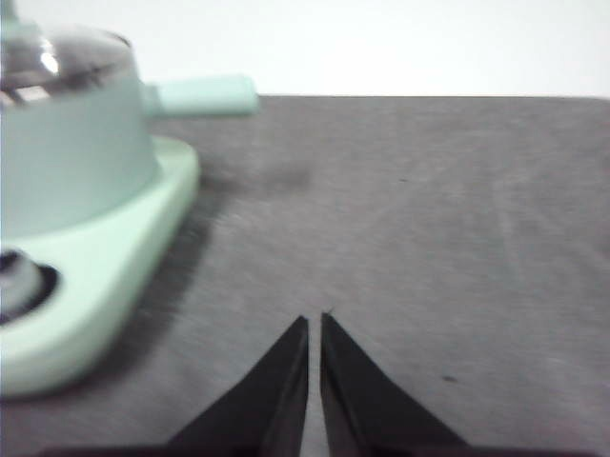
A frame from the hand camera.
| sideways and up-down gripper shift to the lid at (x=48, y=64) | 15 cm left; 7 cm up. |
| gripper advance needed to reach the lid at (x=48, y=64) | 16 cm. |
